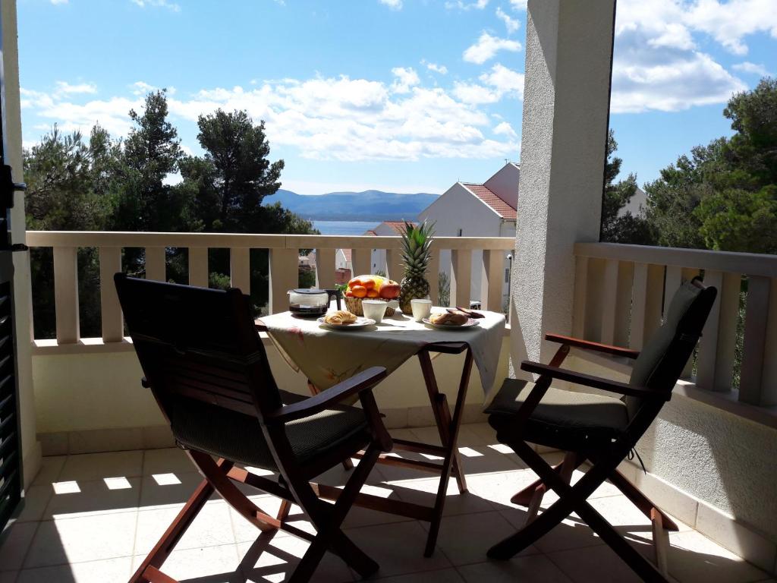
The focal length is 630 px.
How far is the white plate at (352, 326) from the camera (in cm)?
234.0
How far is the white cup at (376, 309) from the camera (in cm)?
247.3
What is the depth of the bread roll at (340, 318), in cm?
234.4
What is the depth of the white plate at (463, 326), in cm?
240.3
